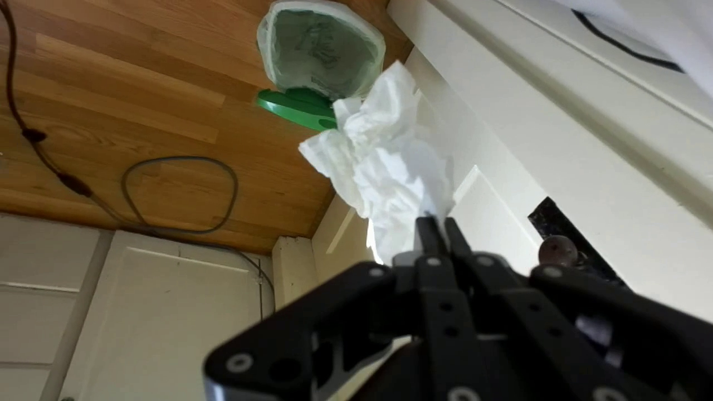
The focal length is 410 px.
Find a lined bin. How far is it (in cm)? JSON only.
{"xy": [334, 62], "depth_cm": 110.5}
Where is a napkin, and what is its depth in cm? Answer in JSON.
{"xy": [384, 150], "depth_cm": 17.5}
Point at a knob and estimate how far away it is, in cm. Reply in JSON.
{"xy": [557, 251], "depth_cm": 56.3}
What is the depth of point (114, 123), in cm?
116.2
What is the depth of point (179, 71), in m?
1.099
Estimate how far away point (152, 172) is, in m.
1.286
